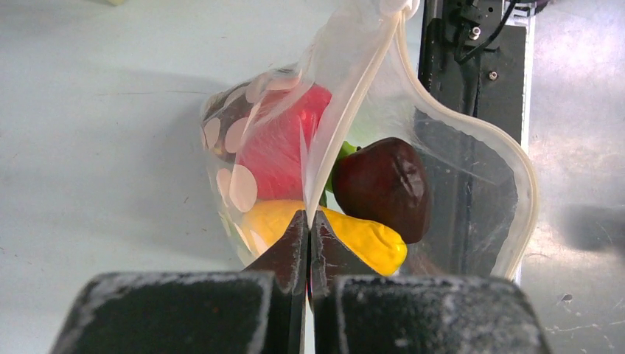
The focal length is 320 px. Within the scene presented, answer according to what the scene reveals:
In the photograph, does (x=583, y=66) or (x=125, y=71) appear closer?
(x=125, y=71)

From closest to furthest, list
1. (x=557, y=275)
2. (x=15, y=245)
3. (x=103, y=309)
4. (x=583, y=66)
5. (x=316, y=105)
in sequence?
(x=103, y=309)
(x=316, y=105)
(x=15, y=245)
(x=557, y=275)
(x=583, y=66)

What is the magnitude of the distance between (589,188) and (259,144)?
1.335 feet

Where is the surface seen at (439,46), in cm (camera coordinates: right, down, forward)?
(15.0, -15.8, 37.8)

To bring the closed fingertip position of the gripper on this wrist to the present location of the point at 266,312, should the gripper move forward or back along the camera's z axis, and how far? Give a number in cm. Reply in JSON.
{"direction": "back", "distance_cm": 11.3}

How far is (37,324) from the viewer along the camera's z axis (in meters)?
0.317

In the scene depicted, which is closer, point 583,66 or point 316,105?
point 316,105

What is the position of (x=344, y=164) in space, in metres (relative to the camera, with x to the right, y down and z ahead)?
(0.022, -0.009, 0.234)

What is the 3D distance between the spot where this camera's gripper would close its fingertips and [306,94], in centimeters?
8.7

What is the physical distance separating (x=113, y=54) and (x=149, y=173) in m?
0.139

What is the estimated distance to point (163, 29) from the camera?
35.4 centimetres

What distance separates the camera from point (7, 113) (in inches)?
13.09

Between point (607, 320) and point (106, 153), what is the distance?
0.596 metres

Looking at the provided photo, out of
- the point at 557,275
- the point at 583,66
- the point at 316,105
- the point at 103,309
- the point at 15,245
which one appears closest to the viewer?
the point at 103,309

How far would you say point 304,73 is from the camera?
0.206 metres

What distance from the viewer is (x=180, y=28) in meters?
0.356

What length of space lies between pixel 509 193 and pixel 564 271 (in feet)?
0.382

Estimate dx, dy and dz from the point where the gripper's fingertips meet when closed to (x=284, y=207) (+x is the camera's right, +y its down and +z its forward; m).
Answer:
(-0.018, 0.001, 0.059)

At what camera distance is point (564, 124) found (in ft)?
1.260

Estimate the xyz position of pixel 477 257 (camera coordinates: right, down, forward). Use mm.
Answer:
(185, 91, 358)

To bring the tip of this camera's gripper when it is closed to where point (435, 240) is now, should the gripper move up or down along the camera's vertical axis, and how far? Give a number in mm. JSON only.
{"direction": "down", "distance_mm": 53}

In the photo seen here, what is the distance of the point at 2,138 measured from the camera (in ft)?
1.082

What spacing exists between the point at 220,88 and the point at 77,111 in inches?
6.03

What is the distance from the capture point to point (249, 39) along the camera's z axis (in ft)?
1.188

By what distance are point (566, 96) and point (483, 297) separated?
0.474m

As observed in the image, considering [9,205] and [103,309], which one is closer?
[103,309]

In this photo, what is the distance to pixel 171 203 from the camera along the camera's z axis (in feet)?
1.112
